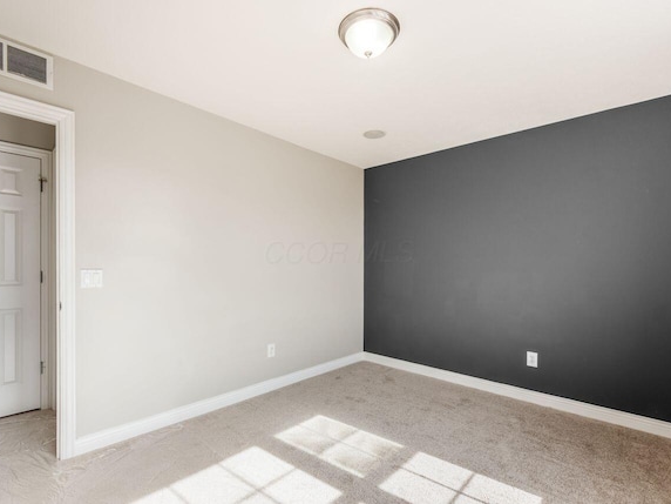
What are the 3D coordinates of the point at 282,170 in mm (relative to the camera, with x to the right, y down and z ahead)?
(-529, -805, 3518)

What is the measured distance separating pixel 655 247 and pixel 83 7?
3.86 m

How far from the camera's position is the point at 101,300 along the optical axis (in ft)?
7.73

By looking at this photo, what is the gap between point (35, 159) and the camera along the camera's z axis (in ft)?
9.48

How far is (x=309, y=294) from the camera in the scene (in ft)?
12.5

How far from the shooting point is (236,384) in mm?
3119

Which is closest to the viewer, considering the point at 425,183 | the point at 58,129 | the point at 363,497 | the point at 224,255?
the point at 363,497

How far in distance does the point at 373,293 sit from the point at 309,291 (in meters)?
0.96

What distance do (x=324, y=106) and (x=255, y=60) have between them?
2.42 feet

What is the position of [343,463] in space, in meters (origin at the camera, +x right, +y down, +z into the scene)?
(0.05, 1.30, 2.18)

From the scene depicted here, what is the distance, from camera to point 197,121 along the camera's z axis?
2854mm

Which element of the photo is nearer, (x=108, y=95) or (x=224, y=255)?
(x=108, y=95)

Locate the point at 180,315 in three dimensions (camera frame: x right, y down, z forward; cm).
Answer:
(-120, 49, 275)

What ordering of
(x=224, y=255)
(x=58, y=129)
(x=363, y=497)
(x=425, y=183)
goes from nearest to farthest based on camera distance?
(x=363, y=497) < (x=58, y=129) < (x=224, y=255) < (x=425, y=183)

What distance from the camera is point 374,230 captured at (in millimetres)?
4378

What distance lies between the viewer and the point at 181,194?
9.03ft

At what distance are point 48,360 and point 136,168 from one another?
182cm

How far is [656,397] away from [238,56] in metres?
3.71

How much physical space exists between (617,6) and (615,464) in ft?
8.37

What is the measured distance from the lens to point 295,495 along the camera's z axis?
6.18 ft

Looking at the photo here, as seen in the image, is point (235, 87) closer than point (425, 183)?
Yes

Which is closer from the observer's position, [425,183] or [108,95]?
[108,95]

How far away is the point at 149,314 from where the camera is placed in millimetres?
2579
